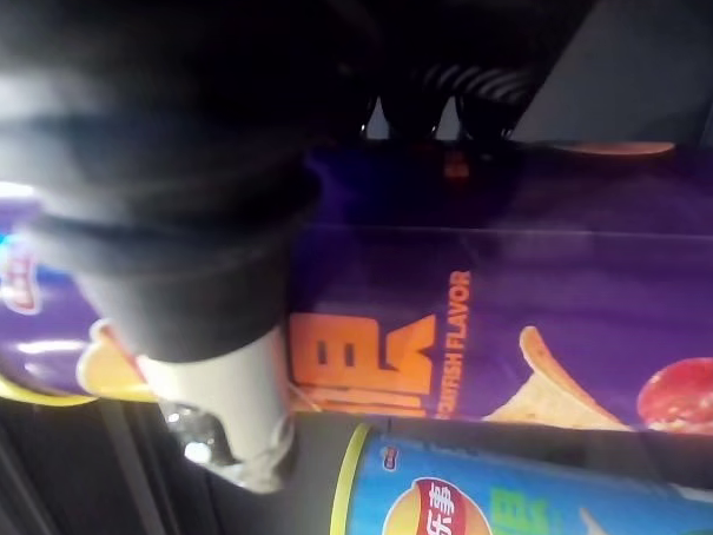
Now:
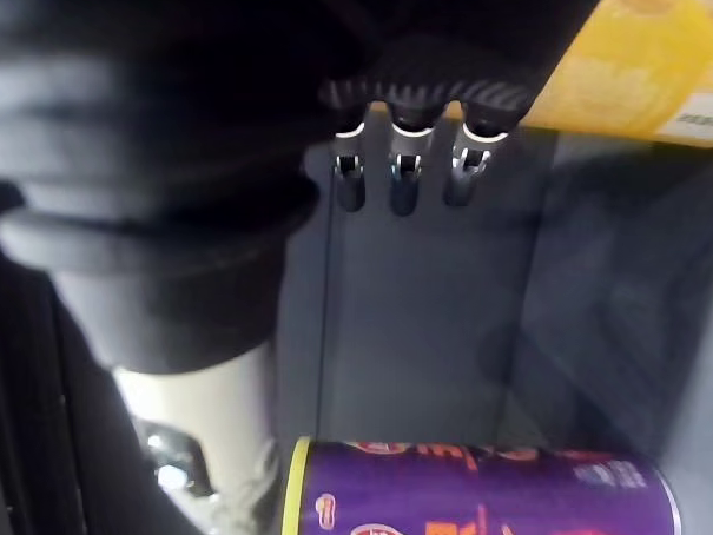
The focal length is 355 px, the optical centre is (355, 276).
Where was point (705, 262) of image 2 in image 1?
out of view
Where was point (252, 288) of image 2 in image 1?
on the gripper
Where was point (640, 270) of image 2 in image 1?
out of view
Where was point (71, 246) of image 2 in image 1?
on the gripper
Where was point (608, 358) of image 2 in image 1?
out of view
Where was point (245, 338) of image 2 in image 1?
on the gripper
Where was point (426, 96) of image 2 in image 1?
on the gripper
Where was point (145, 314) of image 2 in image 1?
on the gripper
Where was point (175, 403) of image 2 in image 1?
on the gripper
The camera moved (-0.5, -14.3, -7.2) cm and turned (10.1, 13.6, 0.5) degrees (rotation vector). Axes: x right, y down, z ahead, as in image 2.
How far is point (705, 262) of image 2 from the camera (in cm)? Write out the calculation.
In image 1: out of view, so can't triangulate
Depth by eye ≈ 16.9 cm
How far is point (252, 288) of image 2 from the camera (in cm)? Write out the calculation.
In image 1: it moves with the camera, so can't triangulate
Depth by eye ≈ 5.8 cm
